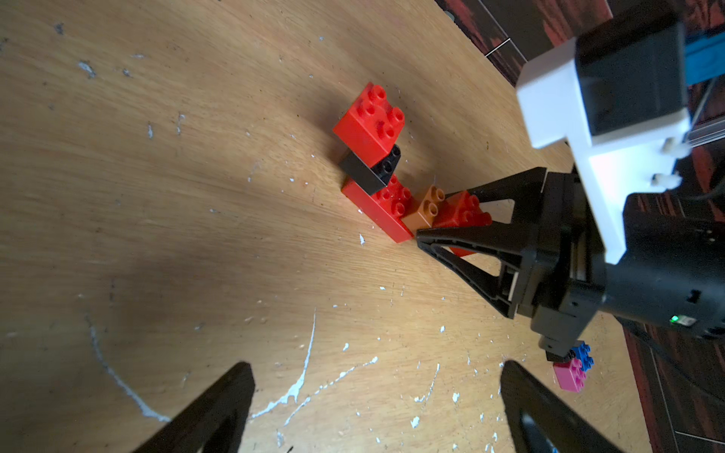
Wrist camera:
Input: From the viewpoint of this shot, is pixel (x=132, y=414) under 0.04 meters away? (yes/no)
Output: No.
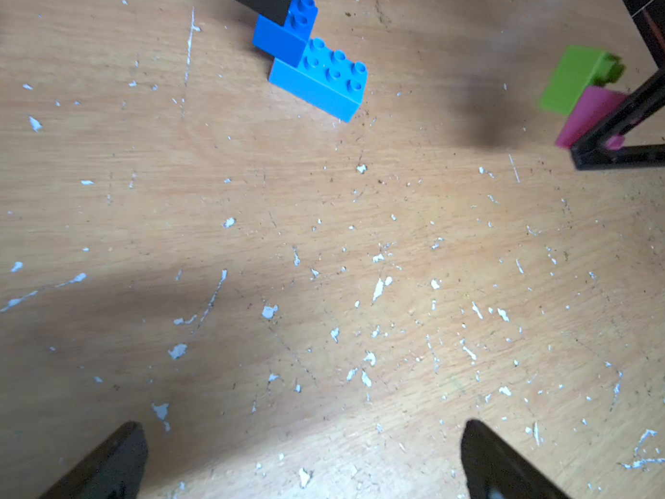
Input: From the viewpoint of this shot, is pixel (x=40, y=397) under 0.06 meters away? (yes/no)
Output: No.
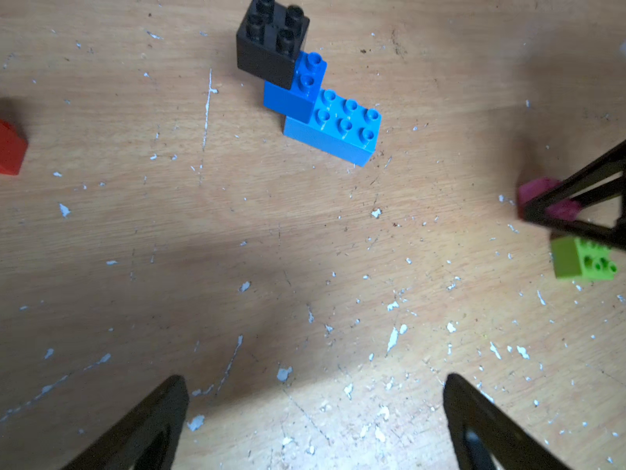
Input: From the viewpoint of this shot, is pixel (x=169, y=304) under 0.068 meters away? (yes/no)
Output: No.
